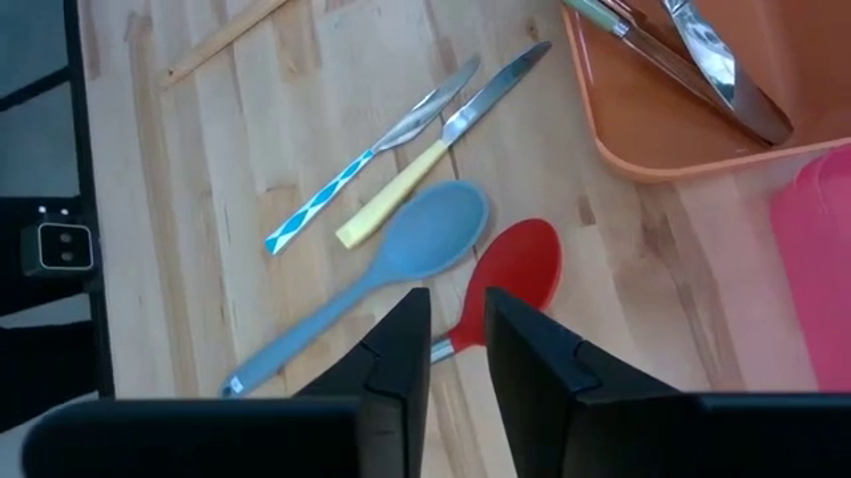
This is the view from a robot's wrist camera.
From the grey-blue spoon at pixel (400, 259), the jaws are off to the right as seen in the photo.
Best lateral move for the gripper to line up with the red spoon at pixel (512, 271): right.
